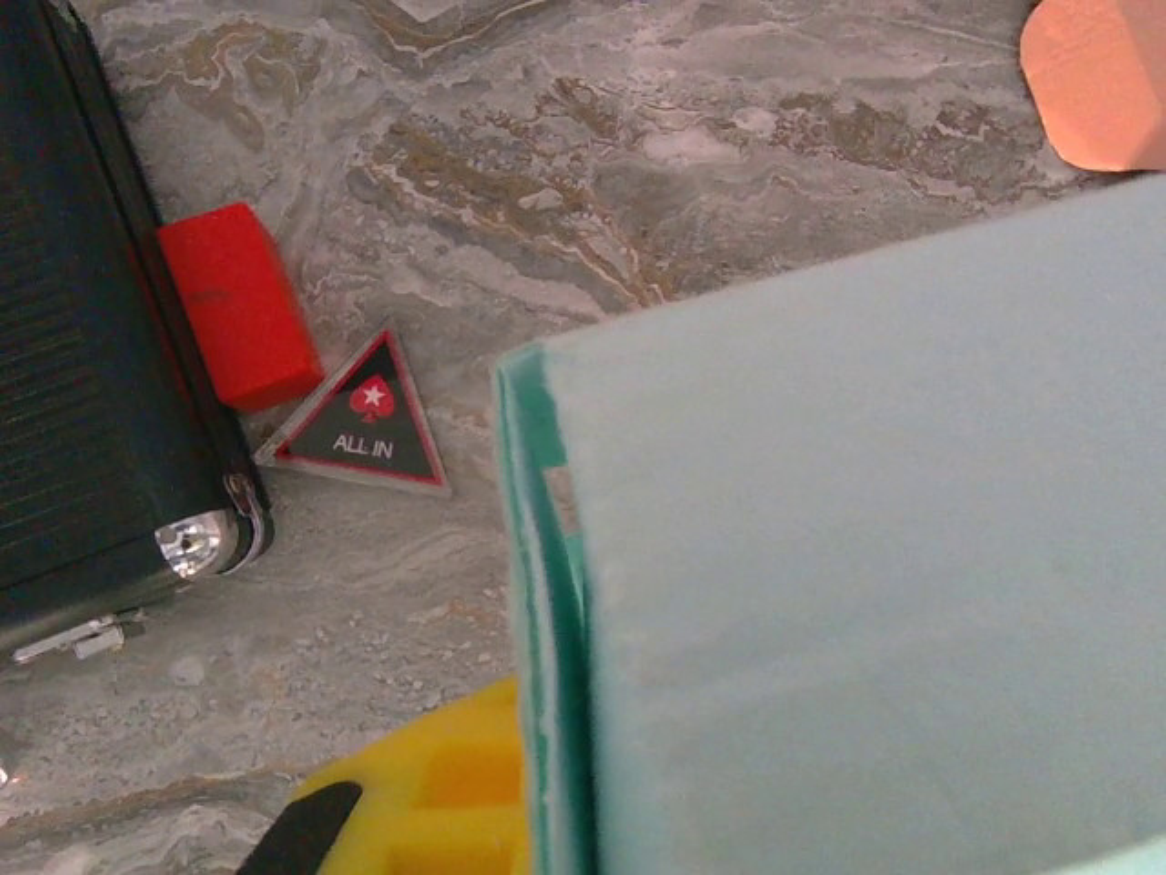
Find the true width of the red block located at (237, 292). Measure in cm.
~3.2cm
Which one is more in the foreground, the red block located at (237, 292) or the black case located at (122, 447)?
The black case
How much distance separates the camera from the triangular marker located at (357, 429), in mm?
~248mm
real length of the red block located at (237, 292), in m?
~0.064m
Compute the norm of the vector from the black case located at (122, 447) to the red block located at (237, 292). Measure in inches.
~2.6in
